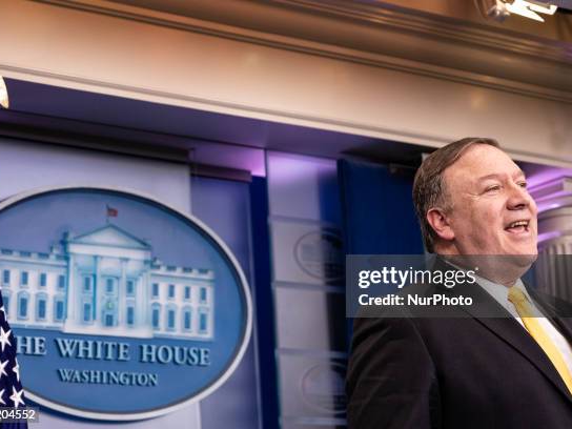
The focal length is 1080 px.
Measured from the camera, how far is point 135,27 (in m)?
4.06

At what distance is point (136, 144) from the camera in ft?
14.0

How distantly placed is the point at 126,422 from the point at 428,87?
1.89 metres

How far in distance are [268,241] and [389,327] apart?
268 cm

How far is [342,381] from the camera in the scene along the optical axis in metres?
4.35

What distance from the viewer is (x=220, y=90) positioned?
163 inches

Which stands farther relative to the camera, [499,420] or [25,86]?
[25,86]

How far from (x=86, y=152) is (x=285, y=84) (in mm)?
829

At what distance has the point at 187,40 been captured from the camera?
4.14m

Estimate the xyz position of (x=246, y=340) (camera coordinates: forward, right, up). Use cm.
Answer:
(418, -15, -49)

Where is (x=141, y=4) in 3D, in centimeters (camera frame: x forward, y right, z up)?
(404, -54, 79)

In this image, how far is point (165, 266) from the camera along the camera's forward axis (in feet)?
13.7

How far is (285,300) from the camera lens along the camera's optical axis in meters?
4.33

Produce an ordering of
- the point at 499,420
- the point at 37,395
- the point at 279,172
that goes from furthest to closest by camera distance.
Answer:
the point at 279,172 → the point at 37,395 → the point at 499,420

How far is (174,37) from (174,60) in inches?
3.9

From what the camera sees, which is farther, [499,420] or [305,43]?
[305,43]

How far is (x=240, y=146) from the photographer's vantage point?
444cm

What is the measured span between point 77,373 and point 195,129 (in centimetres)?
107

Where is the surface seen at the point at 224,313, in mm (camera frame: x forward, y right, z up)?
(4211, -241, -389)

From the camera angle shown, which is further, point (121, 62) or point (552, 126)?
point (552, 126)

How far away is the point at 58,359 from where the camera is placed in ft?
12.6

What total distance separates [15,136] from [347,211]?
1.38 metres

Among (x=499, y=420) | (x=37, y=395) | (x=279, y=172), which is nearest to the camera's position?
(x=499, y=420)
